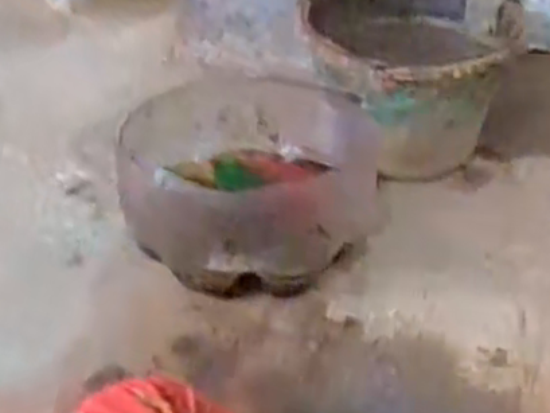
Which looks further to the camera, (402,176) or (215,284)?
(402,176)

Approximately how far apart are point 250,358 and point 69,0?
0.86 metres

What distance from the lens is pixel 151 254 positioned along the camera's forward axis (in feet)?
3.01

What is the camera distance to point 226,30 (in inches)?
51.06

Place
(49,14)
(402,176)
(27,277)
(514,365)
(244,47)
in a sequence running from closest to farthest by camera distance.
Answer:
(514,365), (27,277), (402,176), (244,47), (49,14)

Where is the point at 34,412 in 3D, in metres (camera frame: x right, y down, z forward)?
(-0.193, 0.165, 0.779)

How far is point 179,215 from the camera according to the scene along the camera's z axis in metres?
0.88

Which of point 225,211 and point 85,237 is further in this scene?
point 85,237

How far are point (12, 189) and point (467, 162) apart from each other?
0.50 meters

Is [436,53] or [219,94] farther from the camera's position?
[436,53]

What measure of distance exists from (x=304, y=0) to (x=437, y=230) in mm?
284

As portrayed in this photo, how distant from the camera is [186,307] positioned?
0.88 meters

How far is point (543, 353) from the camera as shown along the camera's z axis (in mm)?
826

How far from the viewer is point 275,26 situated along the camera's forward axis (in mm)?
1373

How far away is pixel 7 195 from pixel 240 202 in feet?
1.05

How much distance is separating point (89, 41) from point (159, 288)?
1.979 ft

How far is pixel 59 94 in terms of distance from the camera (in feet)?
4.36

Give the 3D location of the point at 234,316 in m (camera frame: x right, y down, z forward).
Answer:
(-0.036, 0.099, 0.879)

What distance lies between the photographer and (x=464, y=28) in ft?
3.67

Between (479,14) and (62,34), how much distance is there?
0.62 meters

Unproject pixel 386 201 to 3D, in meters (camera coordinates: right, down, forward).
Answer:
(0.118, -0.006, 1.032)

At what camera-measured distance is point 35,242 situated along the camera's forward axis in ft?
3.27

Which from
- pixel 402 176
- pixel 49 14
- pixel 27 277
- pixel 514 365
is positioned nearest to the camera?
pixel 514 365
